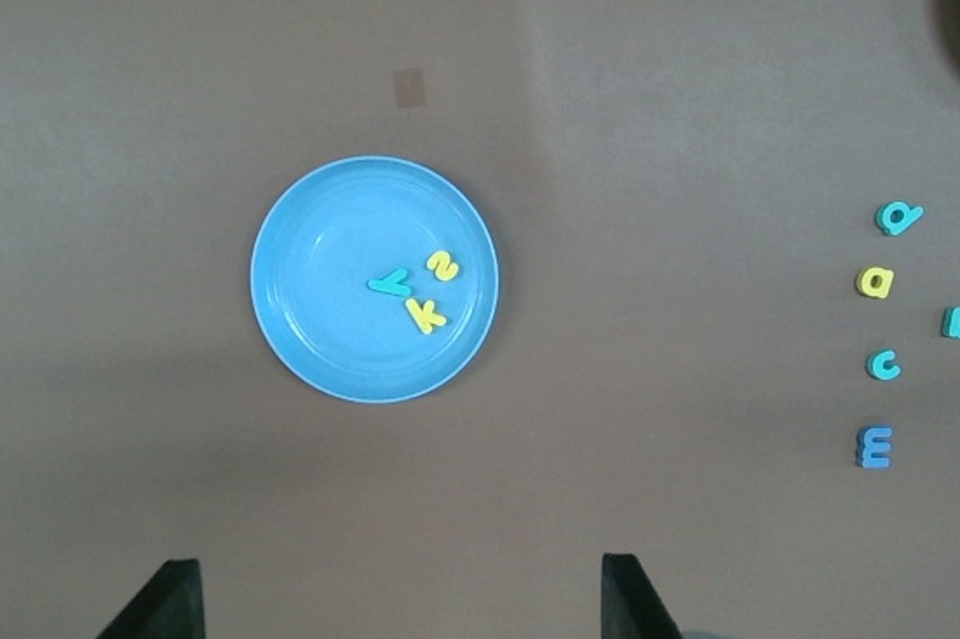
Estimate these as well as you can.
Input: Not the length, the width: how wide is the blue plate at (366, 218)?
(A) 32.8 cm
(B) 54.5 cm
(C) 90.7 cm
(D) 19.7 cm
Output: (D)
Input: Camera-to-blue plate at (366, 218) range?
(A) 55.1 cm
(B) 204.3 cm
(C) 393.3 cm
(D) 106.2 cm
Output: (A)
